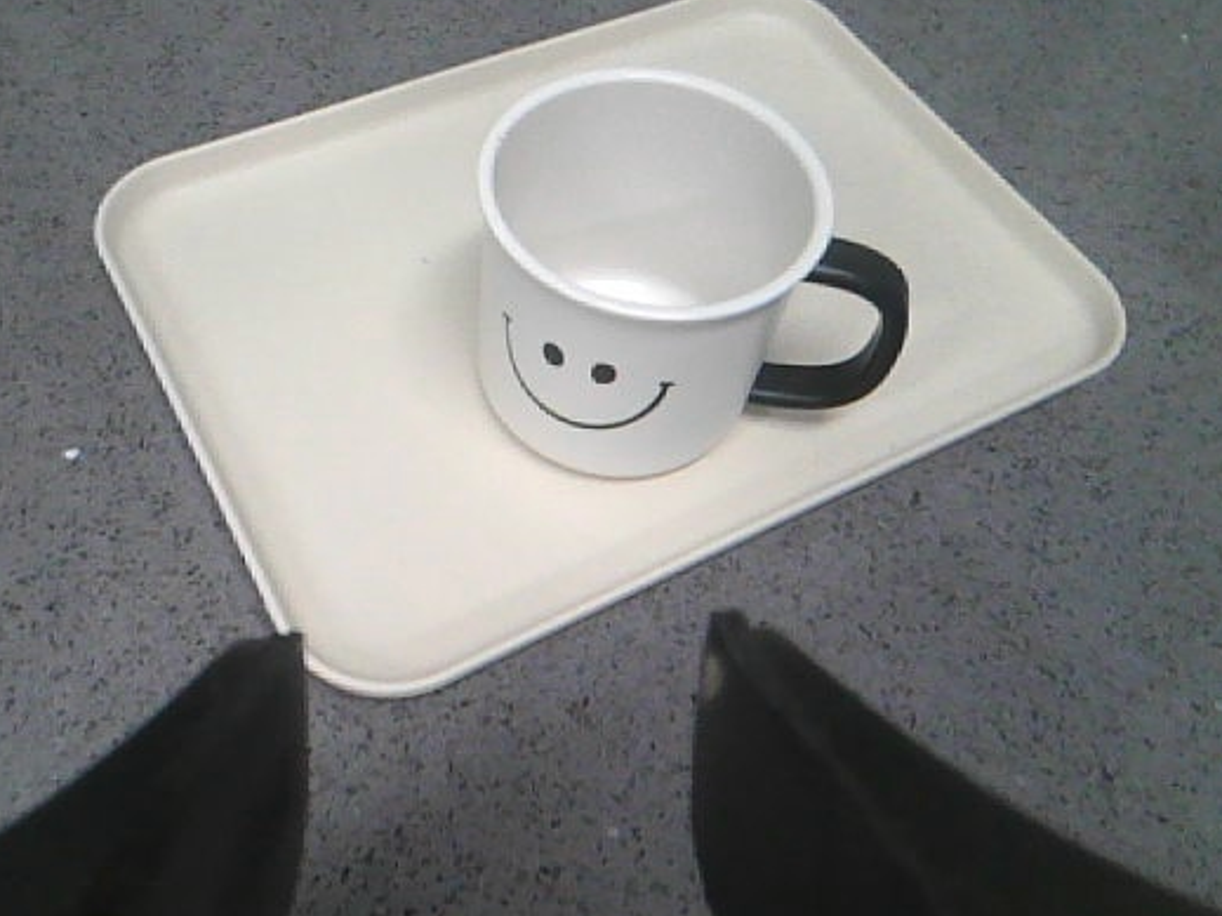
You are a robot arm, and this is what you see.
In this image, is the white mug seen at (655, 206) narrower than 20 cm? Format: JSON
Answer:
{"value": true}
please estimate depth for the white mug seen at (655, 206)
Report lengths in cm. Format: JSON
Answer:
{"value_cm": 35.8}
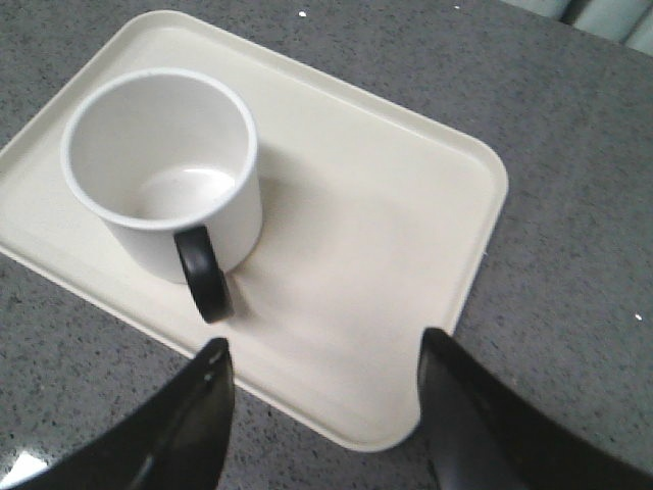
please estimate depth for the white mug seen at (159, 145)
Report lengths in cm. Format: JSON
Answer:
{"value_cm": 30.9}
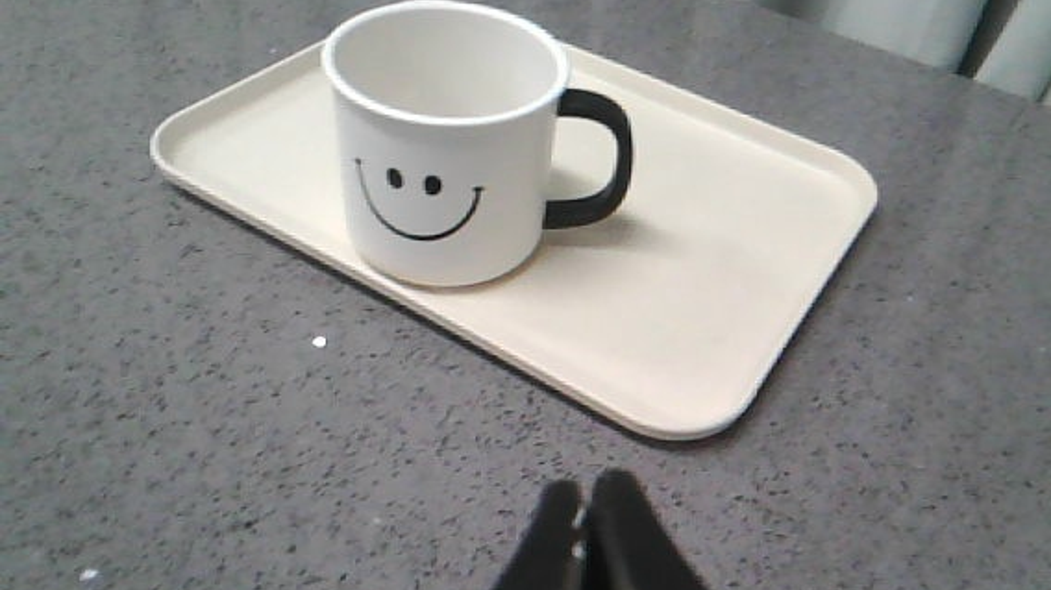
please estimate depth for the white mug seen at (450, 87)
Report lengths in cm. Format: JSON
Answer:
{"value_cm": 40.5}
